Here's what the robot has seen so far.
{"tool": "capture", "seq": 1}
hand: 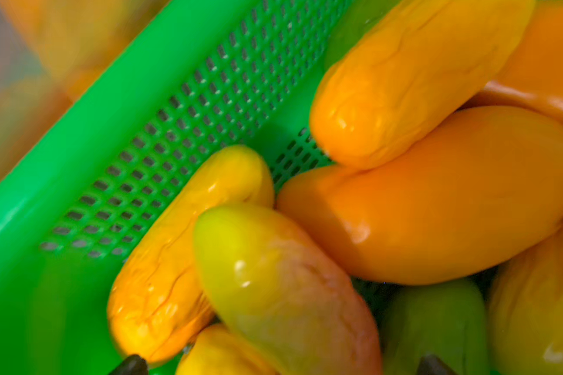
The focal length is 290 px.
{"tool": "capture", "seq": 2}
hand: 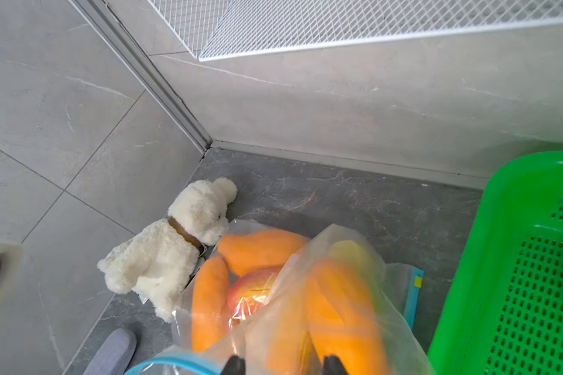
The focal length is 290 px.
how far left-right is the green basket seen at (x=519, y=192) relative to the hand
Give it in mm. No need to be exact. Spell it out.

Right: two hundred fifty-five millimetres

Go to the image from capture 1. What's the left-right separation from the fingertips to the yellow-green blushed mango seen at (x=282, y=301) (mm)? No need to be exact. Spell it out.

Left: three millimetres

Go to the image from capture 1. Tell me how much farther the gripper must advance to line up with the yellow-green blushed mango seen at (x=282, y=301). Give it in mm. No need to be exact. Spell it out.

Sixteen millimetres

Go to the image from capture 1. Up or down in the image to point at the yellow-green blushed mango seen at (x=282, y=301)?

Up

